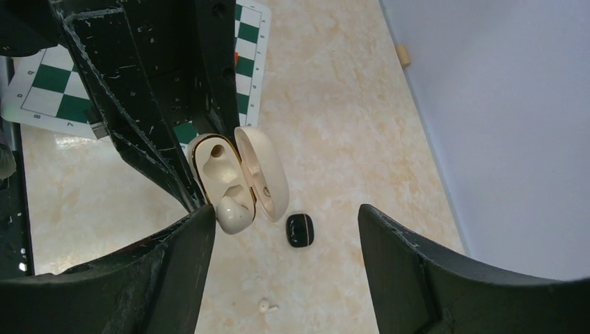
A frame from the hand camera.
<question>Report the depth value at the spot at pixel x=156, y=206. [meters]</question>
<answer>0.428 meters</answer>
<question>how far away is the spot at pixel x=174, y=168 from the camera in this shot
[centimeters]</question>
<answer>15.6 centimeters</answer>
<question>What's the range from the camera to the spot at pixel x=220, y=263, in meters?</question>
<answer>0.440 meters</answer>
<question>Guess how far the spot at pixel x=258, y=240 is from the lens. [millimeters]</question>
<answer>470 millimeters</answer>
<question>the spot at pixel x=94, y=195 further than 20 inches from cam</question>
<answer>no</answer>
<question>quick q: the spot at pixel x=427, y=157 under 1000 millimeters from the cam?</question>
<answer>yes</answer>
